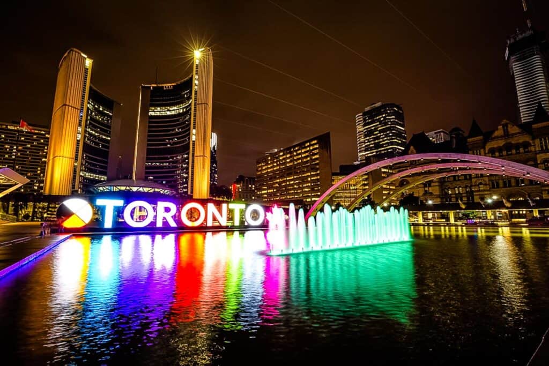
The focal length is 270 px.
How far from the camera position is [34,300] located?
7875mm

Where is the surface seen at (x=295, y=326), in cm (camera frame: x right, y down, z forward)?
(47, 315, 600)

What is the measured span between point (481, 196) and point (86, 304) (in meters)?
83.6

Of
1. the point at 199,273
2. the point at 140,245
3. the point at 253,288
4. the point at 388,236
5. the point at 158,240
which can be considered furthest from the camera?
the point at 388,236

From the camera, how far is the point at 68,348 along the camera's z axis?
5055 mm

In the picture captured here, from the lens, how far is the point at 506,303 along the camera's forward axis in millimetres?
7355

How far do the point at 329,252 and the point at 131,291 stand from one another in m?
13.7

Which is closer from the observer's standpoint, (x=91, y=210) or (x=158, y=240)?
(x=158, y=240)

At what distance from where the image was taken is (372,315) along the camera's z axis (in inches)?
261

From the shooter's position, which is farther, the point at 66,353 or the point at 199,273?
the point at 199,273

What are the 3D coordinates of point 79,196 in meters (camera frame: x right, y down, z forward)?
(-43.69, 3.00, 60.91)

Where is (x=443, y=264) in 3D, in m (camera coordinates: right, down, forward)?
(8.28, 4.00, 13.38)

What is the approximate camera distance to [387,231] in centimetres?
3069

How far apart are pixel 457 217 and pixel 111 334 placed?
81.3 m

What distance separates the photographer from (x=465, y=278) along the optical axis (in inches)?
404

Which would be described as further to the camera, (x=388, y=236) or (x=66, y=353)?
(x=388, y=236)

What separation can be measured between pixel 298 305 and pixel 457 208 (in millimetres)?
64262

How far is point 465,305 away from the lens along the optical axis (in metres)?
7.30

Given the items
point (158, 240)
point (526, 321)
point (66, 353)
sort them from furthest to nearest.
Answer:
point (158, 240)
point (526, 321)
point (66, 353)

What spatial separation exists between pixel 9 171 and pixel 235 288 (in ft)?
137

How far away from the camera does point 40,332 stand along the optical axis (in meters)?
5.72

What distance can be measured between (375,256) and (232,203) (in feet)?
109

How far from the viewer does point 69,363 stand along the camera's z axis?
4.52 metres
